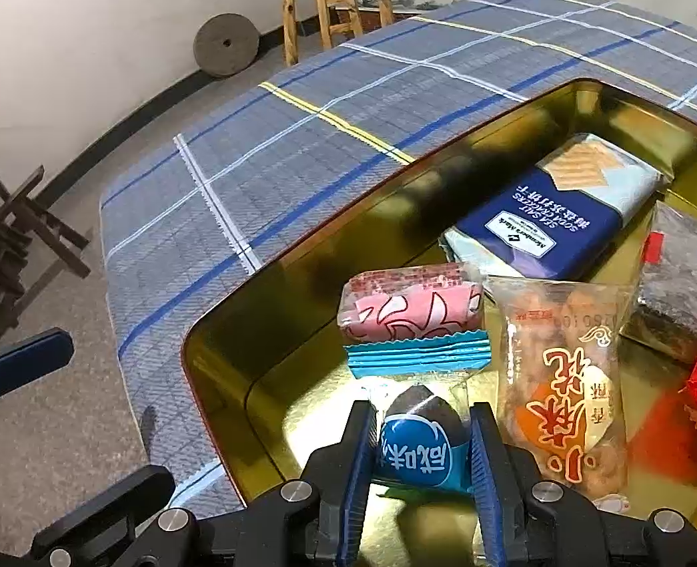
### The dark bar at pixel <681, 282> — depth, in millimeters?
It's about 113 mm away.

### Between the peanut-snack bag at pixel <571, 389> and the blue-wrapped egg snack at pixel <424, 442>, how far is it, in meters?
The distance is about 0.049 m.

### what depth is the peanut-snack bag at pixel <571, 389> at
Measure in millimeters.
108 mm, roughly.

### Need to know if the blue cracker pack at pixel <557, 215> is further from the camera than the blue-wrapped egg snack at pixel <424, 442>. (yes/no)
yes

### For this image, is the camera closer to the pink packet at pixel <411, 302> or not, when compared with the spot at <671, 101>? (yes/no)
yes

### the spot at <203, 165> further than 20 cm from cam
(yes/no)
yes

